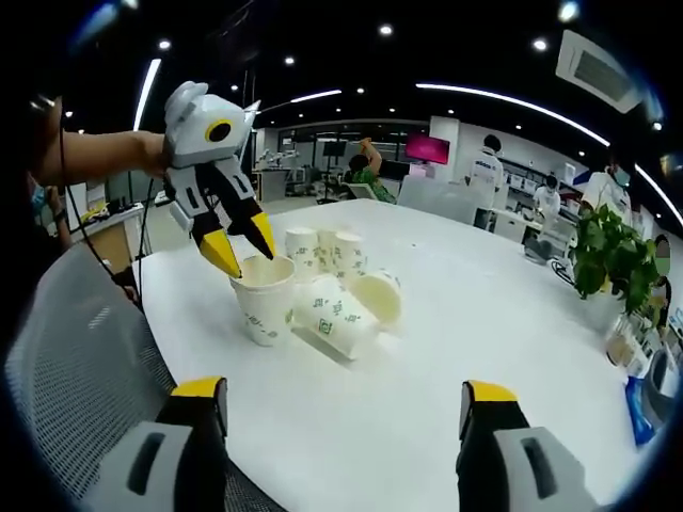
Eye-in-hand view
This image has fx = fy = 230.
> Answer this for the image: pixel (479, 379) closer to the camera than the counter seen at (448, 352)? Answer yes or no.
yes
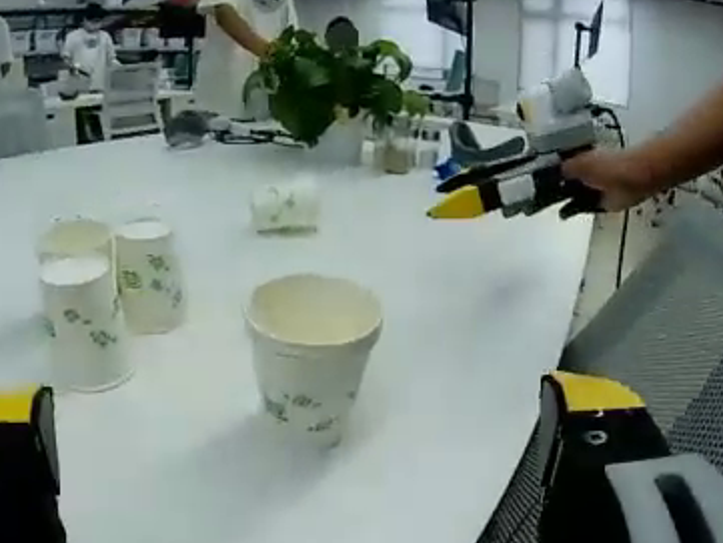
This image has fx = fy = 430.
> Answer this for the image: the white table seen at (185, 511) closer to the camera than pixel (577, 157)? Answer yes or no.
yes
